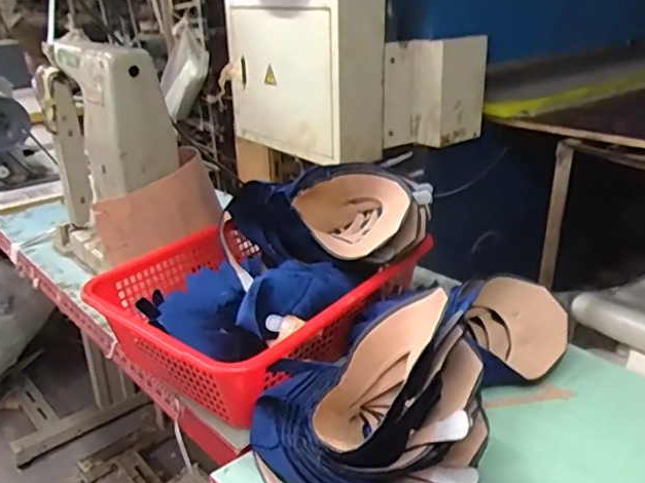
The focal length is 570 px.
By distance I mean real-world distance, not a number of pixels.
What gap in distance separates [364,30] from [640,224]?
4.453 ft

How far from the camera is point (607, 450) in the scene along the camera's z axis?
62.3cm

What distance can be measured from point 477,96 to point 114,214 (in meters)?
0.929

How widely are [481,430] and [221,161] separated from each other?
222.3cm

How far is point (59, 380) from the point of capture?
5.904 feet

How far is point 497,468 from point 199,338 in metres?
0.358

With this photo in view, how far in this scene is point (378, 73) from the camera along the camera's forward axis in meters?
1.307

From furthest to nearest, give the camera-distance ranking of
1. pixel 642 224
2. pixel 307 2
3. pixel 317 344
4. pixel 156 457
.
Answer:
pixel 642 224 > pixel 156 457 > pixel 307 2 > pixel 317 344

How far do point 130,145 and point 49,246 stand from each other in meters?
0.439

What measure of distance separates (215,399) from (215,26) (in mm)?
1948

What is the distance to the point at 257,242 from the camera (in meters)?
0.859

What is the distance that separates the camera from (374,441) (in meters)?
0.470

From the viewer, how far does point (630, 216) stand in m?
2.038

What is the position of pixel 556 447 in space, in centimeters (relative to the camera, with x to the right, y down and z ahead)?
(25.2, 22.2, 62.5)

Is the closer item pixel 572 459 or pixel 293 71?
pixel 572 459

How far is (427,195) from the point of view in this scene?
2.512ft

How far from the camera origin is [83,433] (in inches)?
64.06

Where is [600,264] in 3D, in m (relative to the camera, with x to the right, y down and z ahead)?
(1.029, 0.086, 2.153)

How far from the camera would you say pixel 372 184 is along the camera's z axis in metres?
0.876

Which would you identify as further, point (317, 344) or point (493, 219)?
point (493, 219)

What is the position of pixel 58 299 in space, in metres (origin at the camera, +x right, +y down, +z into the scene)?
(-0.464, 0.102, 1.000)

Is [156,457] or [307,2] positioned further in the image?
[156,457]

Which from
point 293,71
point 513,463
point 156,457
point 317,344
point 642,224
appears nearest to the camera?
point 513,463
